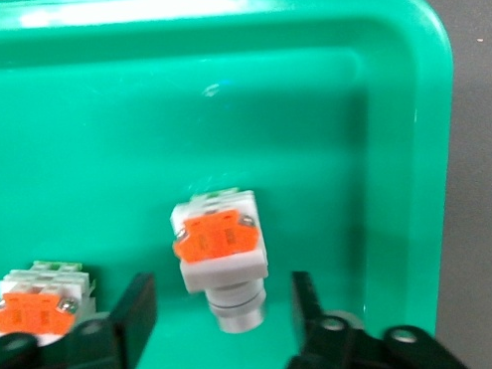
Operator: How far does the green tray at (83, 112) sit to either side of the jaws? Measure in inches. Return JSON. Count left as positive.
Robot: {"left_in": 2.5}
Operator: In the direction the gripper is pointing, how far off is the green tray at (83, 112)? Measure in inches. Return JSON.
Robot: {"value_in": 0.7}
